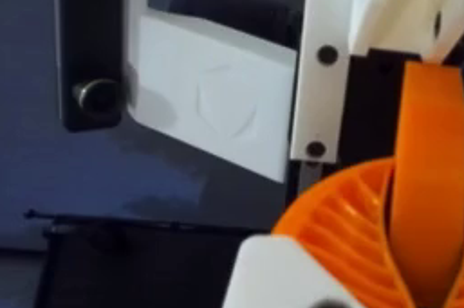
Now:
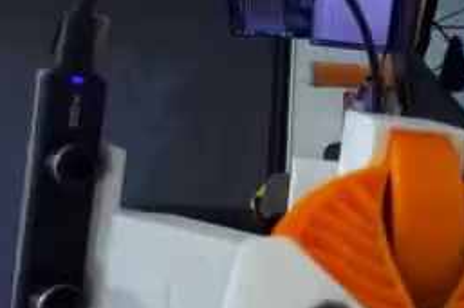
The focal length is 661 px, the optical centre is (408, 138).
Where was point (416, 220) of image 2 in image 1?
on the gripper
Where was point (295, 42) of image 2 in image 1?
out of view
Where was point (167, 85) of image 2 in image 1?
out of view
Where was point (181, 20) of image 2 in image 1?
out of view
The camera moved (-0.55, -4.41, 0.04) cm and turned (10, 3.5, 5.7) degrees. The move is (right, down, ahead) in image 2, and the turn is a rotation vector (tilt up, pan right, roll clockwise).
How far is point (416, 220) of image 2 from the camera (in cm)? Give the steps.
In image 1: it moves with the camera, so can't triangulate
Depth by eye ~ 13.4 cm
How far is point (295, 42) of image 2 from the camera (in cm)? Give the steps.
In image 1: out of view, so can't triangulate
Depth by eye ~ 248.2 cm
